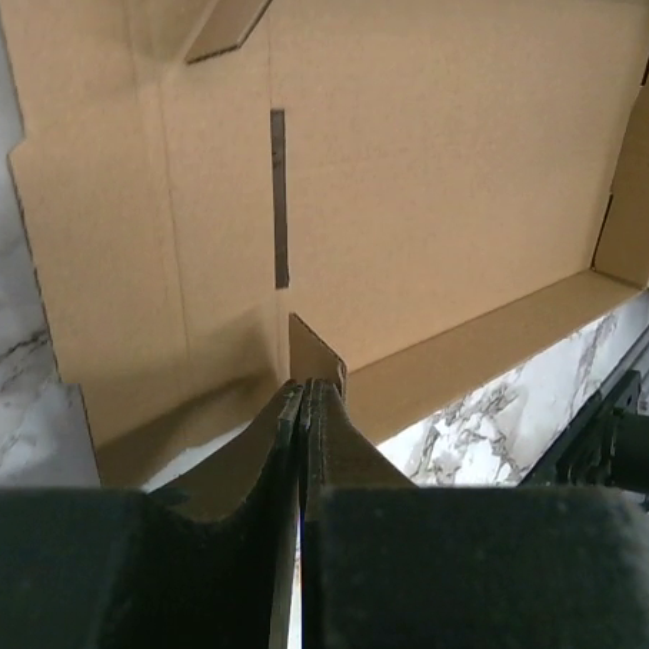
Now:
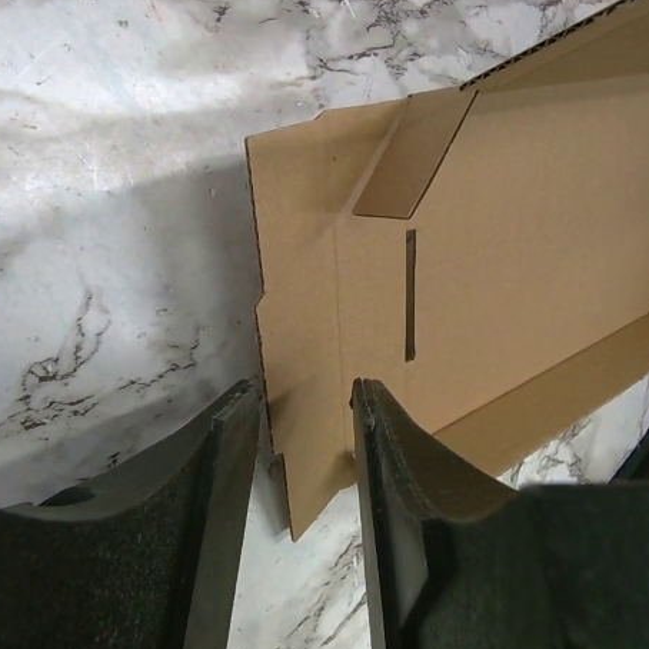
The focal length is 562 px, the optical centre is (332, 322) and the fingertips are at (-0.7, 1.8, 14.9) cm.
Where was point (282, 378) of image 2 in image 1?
[69, 274]
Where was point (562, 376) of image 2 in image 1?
[481, 331]
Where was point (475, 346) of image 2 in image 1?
[374, 283]
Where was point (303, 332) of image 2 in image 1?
[109, 217]
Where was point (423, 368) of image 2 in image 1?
[302, 300]
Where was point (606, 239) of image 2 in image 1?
[534, 174]
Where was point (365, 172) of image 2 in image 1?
[206, 8]
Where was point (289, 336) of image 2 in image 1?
[81, 216]
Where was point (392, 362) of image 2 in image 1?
[257, 286]
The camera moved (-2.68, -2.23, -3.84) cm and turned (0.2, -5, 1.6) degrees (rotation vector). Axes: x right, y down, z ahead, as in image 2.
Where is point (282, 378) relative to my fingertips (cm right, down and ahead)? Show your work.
Match in image 1: (69, 274)
Lens distortion: small
With the camera's turn undone = (69, 274) rotated by (-0.2, 5, -1.6) degrees = (125, 284)
Parallax in x = 125 - 282 = -157 px
Pixels from centre = 125 - 332 = -207 px
Depth = (focal length * move right - pixels from centre * move ahead) / parallax = (562 * (-2.68) - (-207) * (-3.84)) / (-157) = (-1506.16 - 794.88) / (-157) = -2301.04 / (-157) = 14.7 cm
Right of the camera = (x - centre x) * depth / focal length = (282 - 332) * 14.7 / 562 = -1.3 cm
Down from the camera = (y - centre y) * depth / focal length = (378 - 322) * 14.7 / 562 = 1.5 cm
From the fingertips = (right, down, depth) - fingertips = (-1.3, 1.5, 14.7) - (-0.7, 1.8, 14.9) = (-0.6, -0.3, -0.2) cm
Is that point where the fingertips would close? yes
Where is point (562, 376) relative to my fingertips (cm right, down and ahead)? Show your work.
Match in image 1: (481, 331)
Lens distortion: small
With the camera's turn undone = (481, 331) rotated by (-0.2, 5, -1.6) degrees = (535, 328)
Parallax in y = 328 - 376 = -48 px
Pixels from centre = 328 - 322 = 6 px
Depth = (focal length * move down - pixels from centre * move ahead) / parallax = (562 * (-2.23) - 6 * (-3.84)) / (-48) = (-1253.26 - (-23.04)) / (-48) = -1230.22 / (-48) = 25.6 cm
Right of the camera = (x - centre x) * depth / focal length = (562 - 332) * 25.6 / 562 = 10.5 cm
Down from the camera = (y - centre y) * depth / focal length = (376 - 322) * 25.6 / 562 = 2.5 cm
From the fingertips = (right, down, depth) - fingertips = (10.5, 2.5, 25.6) - (-0.7, 1.8, 14.9) = (11.2, 0.7, 10.7) cm
Is that point where the fingertips would close? no
